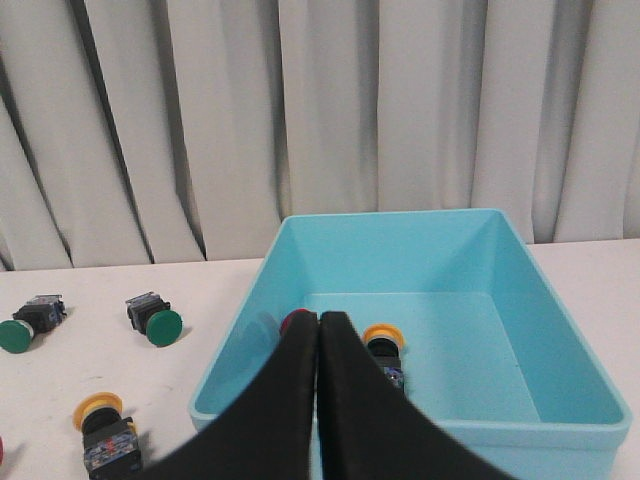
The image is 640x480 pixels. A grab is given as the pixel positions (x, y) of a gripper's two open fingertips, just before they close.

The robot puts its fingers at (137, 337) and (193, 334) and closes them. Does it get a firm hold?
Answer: No

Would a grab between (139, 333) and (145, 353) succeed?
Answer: No

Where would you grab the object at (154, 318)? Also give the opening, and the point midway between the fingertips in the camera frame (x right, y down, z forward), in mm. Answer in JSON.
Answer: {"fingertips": [[136, 348], [192, 324]], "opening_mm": 62, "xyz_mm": [-163, 115, 532]}

